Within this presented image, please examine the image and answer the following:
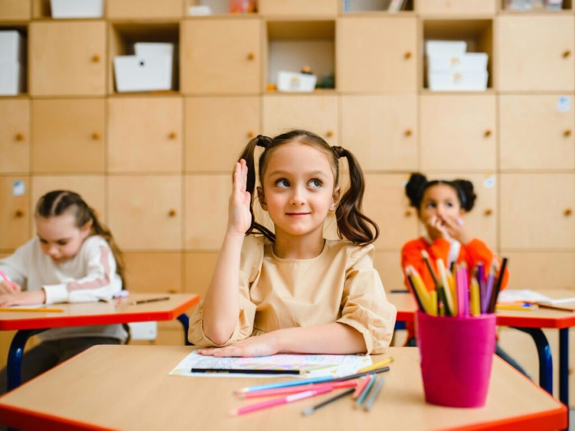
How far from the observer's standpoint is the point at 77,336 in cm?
192

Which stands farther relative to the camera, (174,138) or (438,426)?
(174,138)

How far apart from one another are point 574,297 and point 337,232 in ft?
3.66

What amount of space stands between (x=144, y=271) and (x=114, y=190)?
526 millimetres

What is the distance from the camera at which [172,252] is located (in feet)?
9.47

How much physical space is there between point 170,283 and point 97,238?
0.85m

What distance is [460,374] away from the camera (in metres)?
0.64

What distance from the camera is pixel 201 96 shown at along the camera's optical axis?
2.89 metres

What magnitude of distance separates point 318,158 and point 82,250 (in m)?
1.36

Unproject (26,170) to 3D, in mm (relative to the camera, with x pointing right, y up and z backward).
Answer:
(-1600, 273, -2939)

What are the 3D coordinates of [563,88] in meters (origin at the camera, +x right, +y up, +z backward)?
(1.62, 0.75, -2.81)

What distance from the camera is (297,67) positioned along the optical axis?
3305mm

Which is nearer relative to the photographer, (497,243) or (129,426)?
(129,426)

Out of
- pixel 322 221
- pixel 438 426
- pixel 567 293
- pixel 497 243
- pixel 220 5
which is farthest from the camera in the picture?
pixel 220 5

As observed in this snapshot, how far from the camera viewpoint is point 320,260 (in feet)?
3.92

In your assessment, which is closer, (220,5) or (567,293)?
(567,293)

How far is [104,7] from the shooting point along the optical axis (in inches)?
115

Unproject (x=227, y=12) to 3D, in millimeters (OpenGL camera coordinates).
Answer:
(-414, 1404, -3322)

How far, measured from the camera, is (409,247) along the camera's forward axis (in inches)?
91.0

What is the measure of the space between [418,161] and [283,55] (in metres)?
1.22

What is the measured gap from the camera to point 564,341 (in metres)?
1.83

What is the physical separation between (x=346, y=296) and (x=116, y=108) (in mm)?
2304

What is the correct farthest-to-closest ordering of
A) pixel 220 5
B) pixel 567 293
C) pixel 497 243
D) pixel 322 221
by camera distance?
pixel 220 5
pixel 497 243
pixel 567 293
pixel 322 221
